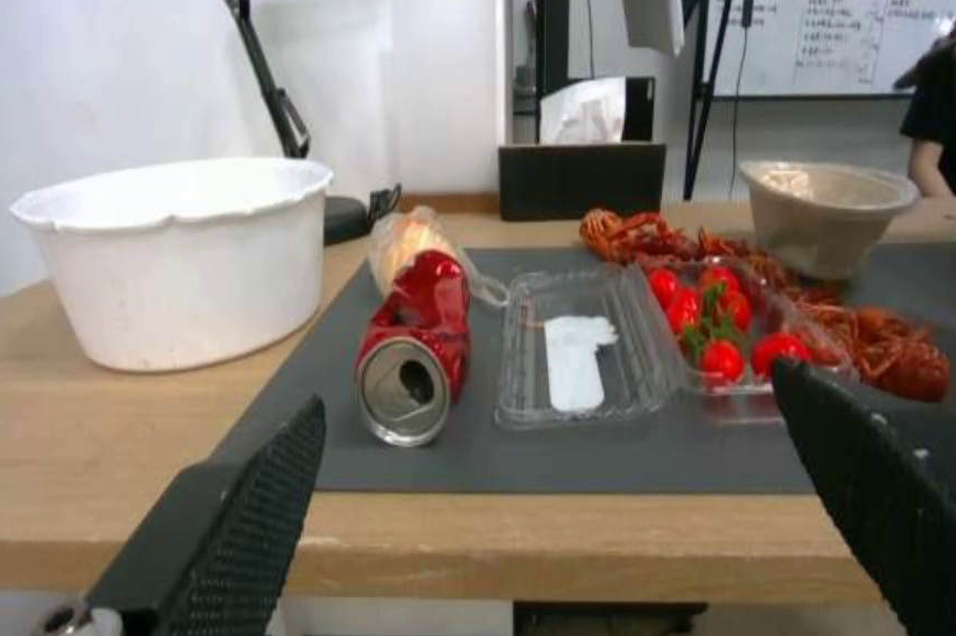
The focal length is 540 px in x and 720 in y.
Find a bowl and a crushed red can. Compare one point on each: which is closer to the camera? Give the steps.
Bowl: pixel (185, 265), depth ≈ 37.6 cm
Crushed red can: pixel (412, 361), depth ≈ 30.7 cm
Compare the depths: 30.7 < 37.6
Closer to the camera: crushed red can
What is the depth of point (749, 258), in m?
0.484
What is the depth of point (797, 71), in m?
2.568
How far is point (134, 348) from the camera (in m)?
0.398
